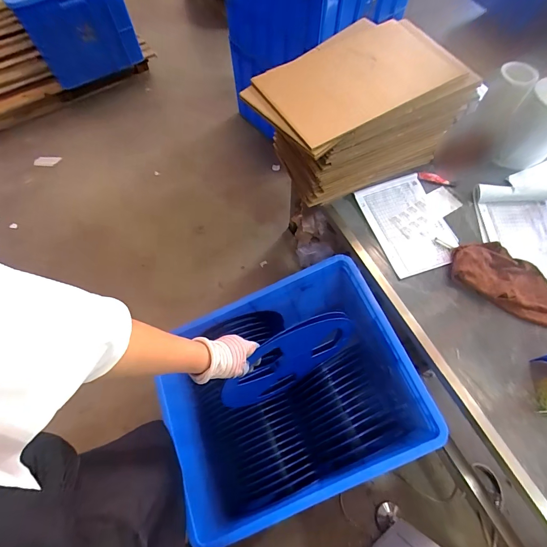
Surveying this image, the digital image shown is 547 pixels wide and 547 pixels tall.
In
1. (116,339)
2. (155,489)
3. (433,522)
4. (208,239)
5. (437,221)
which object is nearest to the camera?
(116,339)

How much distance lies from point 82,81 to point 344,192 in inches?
67.65

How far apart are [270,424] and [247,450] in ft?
0.262

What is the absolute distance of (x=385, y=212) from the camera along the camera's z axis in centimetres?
93.3

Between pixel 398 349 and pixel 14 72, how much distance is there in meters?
2.595

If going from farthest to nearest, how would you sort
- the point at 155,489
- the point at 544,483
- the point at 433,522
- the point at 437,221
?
the point at 433,522 > the point at 437,221 > the point at 544,483 > the point at 155,489

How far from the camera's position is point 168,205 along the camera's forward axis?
155.7 cm

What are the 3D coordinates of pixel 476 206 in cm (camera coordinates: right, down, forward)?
(56.9, -18.8, 91.2)

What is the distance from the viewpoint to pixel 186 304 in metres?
1.378

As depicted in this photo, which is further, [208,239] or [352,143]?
[208,239]

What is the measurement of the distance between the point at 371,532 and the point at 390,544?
0.162m

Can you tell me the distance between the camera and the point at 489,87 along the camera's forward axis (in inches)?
38.01

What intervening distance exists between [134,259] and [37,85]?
4.040 ft

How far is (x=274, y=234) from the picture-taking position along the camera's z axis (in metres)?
1.466

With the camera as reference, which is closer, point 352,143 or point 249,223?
point 352,143

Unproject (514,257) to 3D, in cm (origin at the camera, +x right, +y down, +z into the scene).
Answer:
(63.1, -4.2, 85.2)

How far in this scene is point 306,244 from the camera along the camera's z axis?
1293mm

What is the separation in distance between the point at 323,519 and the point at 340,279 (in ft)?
2.454

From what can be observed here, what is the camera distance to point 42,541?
19.1 cm

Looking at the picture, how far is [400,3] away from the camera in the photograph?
1042 mm

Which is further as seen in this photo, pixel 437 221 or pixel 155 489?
pixel 437 221

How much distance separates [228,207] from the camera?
5.245ft

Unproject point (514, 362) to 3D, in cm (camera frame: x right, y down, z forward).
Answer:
(56.3, 20.9, 76.2)
